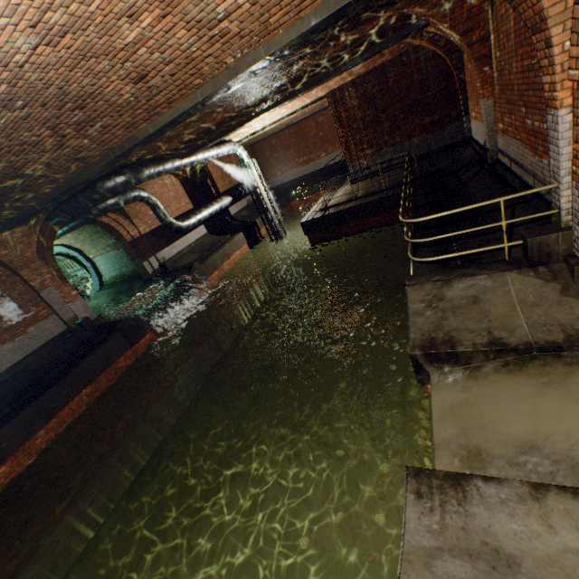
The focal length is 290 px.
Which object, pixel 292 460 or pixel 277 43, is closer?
pixel 277 43

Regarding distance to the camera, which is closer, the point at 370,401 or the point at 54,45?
the point at 54,45

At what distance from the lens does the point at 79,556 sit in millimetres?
8227

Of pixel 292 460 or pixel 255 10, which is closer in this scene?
pixel 255 10

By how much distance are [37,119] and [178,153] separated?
719cm

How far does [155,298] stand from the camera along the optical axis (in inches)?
518

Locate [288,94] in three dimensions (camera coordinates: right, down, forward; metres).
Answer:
(-0.04, -5.81, 8.62)

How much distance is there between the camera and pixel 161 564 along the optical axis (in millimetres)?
7984

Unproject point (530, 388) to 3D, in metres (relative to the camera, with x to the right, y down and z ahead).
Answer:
(2.77, 1.14, 3.32)

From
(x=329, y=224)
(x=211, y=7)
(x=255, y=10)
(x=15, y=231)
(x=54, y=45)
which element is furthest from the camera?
(x=329, y=224)

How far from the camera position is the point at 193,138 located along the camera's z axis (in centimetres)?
969

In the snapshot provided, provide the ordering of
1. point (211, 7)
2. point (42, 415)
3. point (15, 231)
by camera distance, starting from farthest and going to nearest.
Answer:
point (15, 231)
point (42, 415)
point (211, 7)

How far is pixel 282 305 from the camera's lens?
17938 millimetres

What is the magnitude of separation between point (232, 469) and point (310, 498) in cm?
303

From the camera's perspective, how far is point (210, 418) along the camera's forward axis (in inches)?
464

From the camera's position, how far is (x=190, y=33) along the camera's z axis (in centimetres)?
338

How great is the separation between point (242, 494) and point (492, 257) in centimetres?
953

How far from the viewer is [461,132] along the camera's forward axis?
11633 millimetres

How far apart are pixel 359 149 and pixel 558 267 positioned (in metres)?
11.0

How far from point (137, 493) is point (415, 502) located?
10.5 m

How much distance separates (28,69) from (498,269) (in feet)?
21.0

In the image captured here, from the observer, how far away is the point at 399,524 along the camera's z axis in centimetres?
654

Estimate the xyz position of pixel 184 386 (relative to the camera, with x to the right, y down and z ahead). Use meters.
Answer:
(-4.44, 4.10, 12.20)
